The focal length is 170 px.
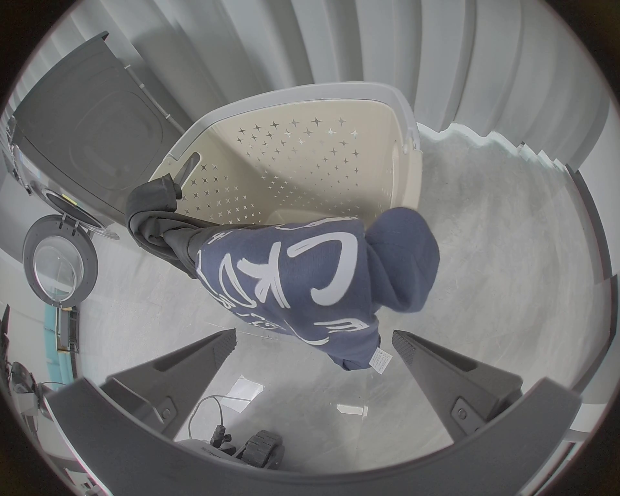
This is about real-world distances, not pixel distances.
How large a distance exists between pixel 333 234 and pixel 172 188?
29.7 centimetres

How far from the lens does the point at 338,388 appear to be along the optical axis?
13.12 inches

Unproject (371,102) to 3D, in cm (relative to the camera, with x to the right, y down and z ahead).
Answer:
(7.9, -18.8, 16.8)

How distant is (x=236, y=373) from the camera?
399mm

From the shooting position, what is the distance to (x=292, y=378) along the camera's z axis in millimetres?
366

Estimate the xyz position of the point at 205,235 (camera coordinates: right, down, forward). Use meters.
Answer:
(-0.108, -0.012, 0.154)

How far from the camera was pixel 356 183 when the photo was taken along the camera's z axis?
330 millimetres

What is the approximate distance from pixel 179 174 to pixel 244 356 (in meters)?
0.487

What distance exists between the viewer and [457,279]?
35.2 centimetres

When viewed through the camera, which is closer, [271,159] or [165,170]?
[165,170]

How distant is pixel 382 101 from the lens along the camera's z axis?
0.157 m

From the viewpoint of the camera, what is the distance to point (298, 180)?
39.0 centimetres

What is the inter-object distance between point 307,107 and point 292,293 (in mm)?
271

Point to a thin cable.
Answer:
(221, 411)

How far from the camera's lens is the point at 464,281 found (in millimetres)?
344

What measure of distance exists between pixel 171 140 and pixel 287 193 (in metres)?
0.482

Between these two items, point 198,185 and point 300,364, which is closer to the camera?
point 198,185

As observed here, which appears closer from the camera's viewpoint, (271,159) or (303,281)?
(303,281)

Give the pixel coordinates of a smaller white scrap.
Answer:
[351,409]
